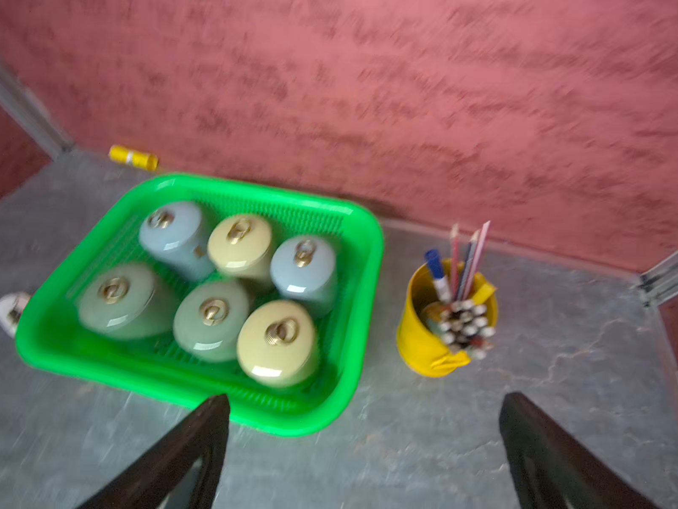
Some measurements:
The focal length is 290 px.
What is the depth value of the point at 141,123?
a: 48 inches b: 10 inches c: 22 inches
c: 22 inches
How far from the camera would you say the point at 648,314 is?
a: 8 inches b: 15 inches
b: 15 inches
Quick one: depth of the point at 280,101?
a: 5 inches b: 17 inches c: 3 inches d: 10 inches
b: 17 inches
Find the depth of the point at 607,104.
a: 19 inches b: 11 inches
b: 11 inches
